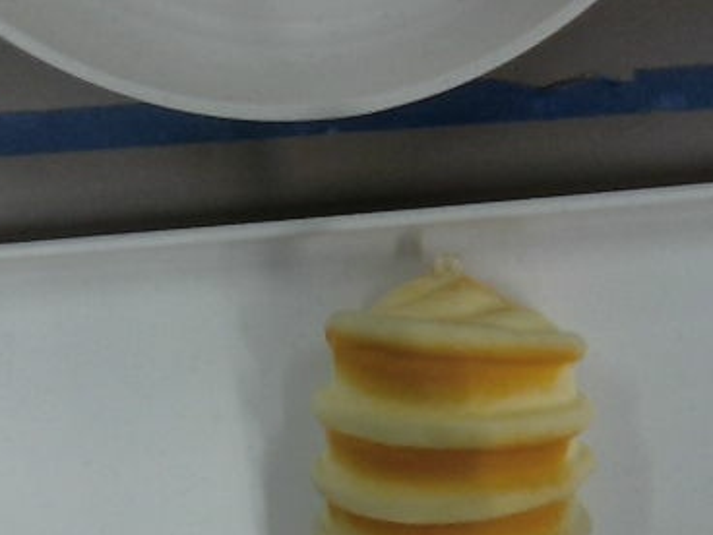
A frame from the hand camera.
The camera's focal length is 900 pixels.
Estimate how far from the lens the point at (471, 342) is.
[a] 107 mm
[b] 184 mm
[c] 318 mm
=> [b]
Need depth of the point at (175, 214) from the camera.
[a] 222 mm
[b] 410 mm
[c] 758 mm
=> [a]
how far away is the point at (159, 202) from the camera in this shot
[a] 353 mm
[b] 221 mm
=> [b]
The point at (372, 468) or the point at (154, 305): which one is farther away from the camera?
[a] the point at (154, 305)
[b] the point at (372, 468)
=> [a]
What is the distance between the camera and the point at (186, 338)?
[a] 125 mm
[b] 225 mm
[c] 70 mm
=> [b]
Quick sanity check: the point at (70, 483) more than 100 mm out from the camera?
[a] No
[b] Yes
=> [b]
